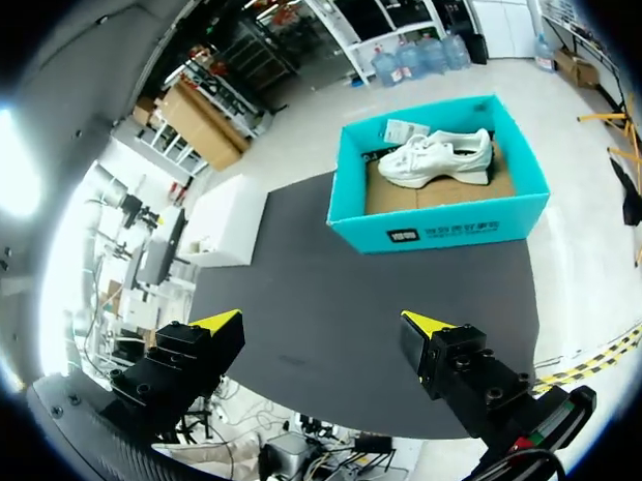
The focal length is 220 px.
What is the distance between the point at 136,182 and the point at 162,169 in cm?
71.3

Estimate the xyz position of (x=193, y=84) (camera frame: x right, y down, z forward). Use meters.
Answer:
(-1.890, -2.292, 2.198)

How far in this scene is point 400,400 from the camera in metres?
0.327

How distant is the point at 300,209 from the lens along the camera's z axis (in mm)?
697

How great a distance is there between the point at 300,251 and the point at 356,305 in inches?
9.30

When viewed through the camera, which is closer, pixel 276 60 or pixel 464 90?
pixel 464 90

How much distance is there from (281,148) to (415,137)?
2.488m

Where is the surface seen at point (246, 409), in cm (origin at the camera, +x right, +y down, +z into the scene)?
(-59.6, 136.4, 130.7)

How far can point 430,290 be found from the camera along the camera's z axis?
394 millimetres

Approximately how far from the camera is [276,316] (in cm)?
57.4

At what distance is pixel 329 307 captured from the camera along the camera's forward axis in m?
0.501

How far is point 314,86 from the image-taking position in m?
2.913

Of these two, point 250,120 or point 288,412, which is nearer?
point 288,412

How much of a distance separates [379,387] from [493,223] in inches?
14.89

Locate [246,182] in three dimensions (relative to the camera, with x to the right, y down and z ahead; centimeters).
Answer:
(-26.8, -20.9, 74.3)

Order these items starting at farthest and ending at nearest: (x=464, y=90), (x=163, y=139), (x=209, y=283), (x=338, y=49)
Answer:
(x=163, y=139) → (x=338, y=49) → (x=464, y=90) → (x=209, y=283)

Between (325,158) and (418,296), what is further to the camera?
(325,158)

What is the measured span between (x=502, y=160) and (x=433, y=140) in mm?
201

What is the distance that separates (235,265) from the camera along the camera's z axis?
0.773 metres

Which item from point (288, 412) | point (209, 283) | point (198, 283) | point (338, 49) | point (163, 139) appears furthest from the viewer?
point (163, 139)

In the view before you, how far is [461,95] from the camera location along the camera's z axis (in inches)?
54.71

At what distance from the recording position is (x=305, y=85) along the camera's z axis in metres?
3.311

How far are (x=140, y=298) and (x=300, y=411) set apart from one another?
145.27 inches
